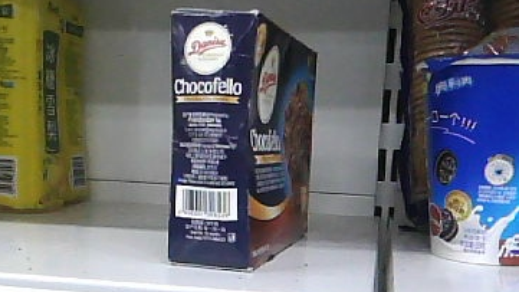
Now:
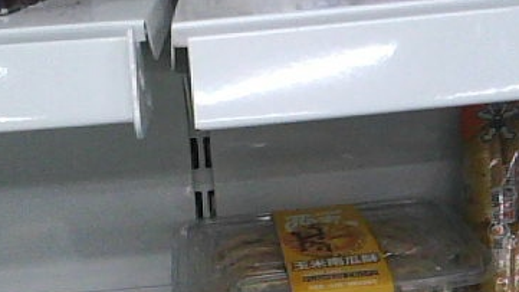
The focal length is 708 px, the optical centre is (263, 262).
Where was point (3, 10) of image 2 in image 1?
[249, 268]
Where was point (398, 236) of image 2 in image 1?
out of view
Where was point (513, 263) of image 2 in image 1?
out of view
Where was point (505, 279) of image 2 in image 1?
out of view
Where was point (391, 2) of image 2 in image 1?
out of view
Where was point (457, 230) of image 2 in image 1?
out of view
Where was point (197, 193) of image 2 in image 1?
out of view
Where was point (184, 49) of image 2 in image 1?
out of view
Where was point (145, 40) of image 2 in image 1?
out of view
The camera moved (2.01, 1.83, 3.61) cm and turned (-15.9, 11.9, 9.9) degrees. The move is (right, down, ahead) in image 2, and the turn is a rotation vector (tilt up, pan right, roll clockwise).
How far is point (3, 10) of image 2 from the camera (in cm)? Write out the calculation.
Same point in image 1: (249, 268)
Lens distortion: small
Without the rotation = (249, 268) rotated by (15.9, -11.9, -9.9) degrees = (79, 80)
Shift in x = 79 - 3 = 76 px
Pixels from centre = 79 - 263 = -184 px
Depth = (focal length * move right - pixels from centre * move ahead) / shift = (708 * 2.01 - (-184) * 3.61) / 76 = (1423.08 - (-664.24)) / 76 = 2087.32 / 76 = 27.5 cm
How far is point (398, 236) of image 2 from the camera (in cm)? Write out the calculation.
Same point in image 1: out of view, so can't triangulate
Estimated depth ≈ 56.5 cm
